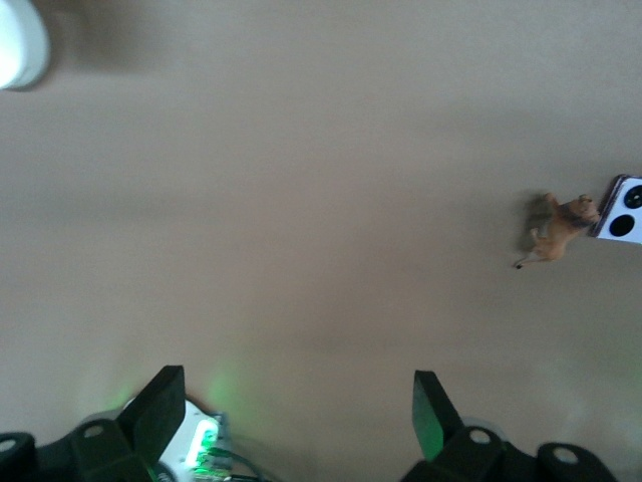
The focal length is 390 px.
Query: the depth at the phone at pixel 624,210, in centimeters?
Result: 48.7 centimeters
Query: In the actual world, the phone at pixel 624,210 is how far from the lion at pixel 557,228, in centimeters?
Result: 10.3 centimeters
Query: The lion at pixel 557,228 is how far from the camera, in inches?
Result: 18.4 inches
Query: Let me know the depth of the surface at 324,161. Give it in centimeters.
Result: 48.7 centimeters
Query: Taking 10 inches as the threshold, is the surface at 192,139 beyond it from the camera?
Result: Yes
